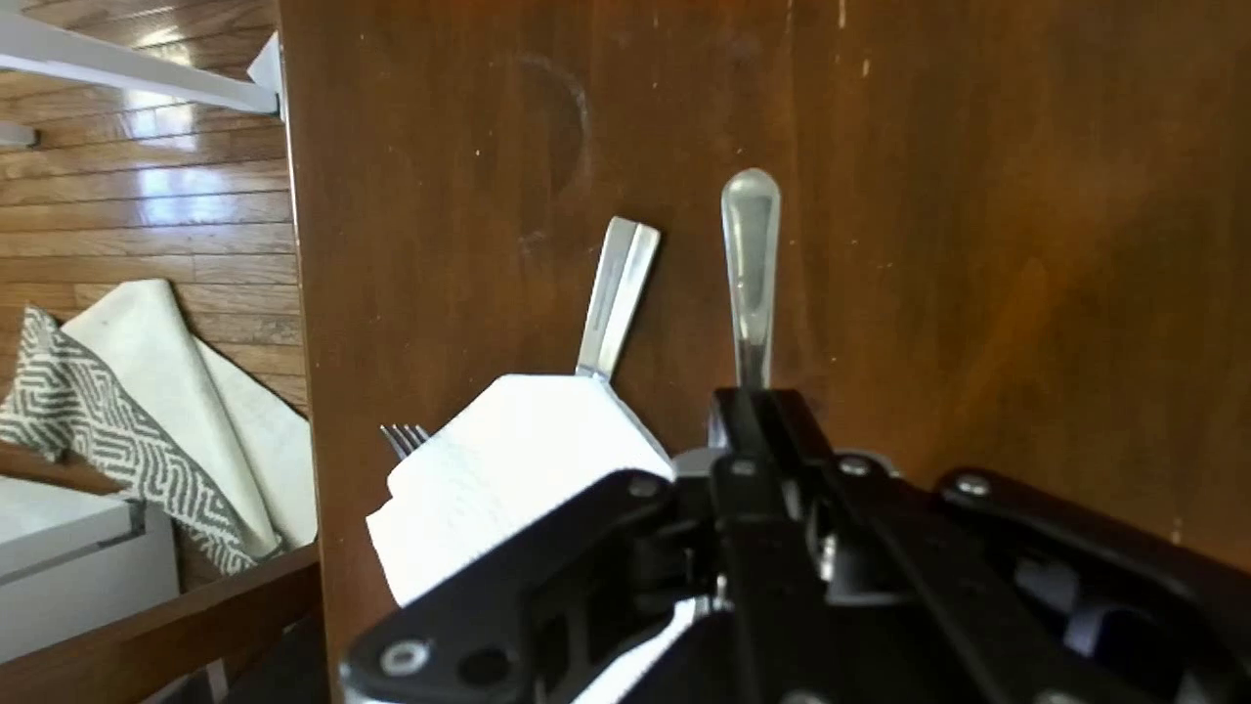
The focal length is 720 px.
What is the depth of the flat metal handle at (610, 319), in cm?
25.6
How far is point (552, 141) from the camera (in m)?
0.25
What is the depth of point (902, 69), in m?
0.21
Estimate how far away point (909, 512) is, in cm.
10.6
